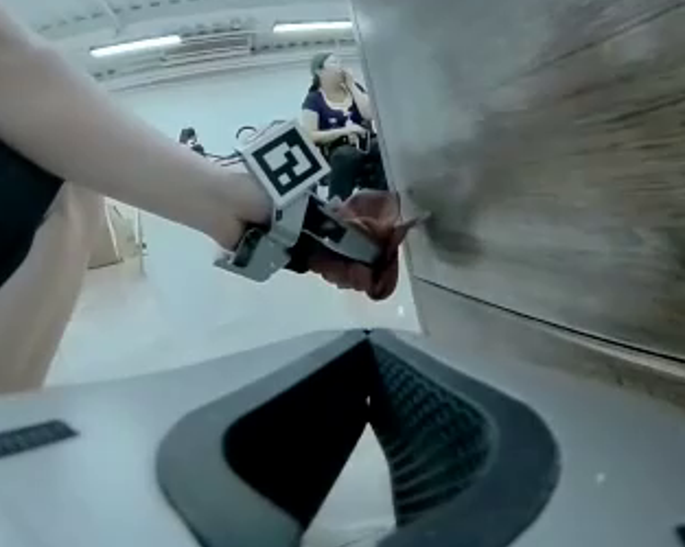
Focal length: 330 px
Which one is less deep in the scene, the point at (x=388, y=18) or the point at (x=101, y=55)?
The point at (x=388, y=18)
Tell me the distance from the camera to the point at (x=97, y=38). (in inches)
111.2 inches
Find the depth of the point at (x=497, y=281). (in inches)
10.8 inches
I'd like to know which is nearer the camera: the point at (x=289, y=36) or the point at (x=285, y=217).
The point at (x=285, y=217)
What's the camera depth reading for the point at (x=497, y=217) in inches?
9.7 inches
